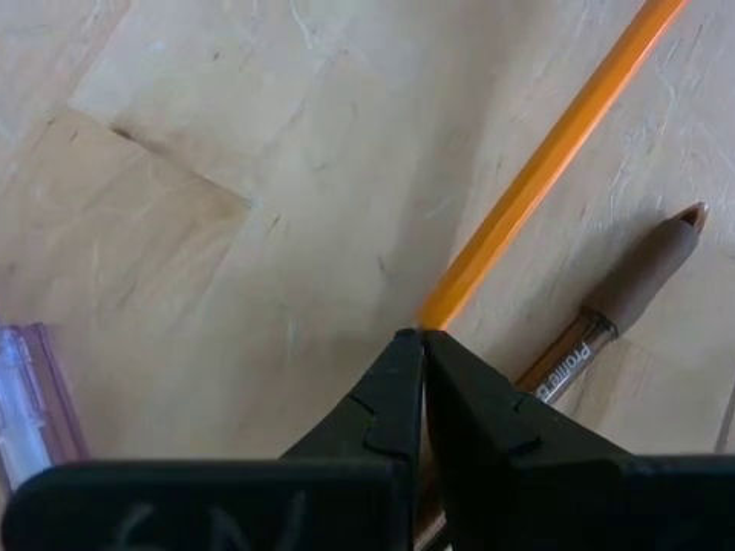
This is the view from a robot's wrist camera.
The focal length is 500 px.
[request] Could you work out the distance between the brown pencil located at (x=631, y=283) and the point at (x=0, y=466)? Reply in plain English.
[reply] The 3D distance between the brown pencil located at (x=631, y=283) and the point at (x=0, y=466) comes to 133mm.
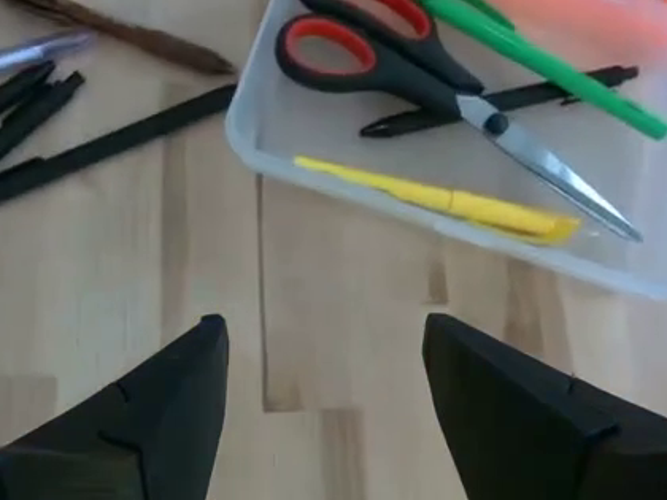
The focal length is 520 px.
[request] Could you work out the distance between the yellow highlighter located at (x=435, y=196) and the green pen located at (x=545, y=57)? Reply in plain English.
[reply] The 3D distance between the yellow highlighter located at (x=435, y=196) and the green pen located at (x=545, y=57) comes to 87mm.
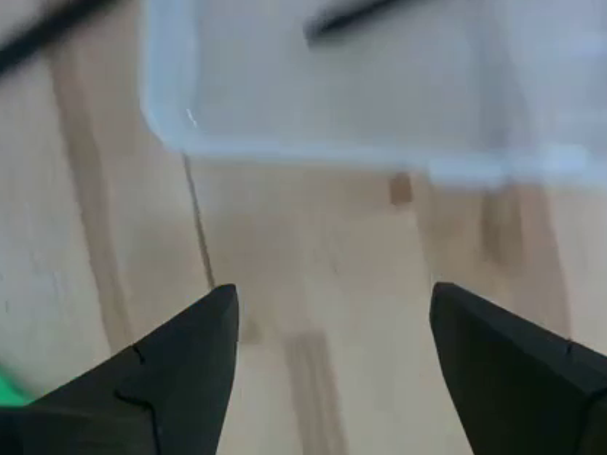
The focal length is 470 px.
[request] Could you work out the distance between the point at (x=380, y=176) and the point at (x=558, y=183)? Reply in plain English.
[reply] The 3D distance between the point at (x=380, y=176) and the point at (x=558, y=183) comes to 75mm.
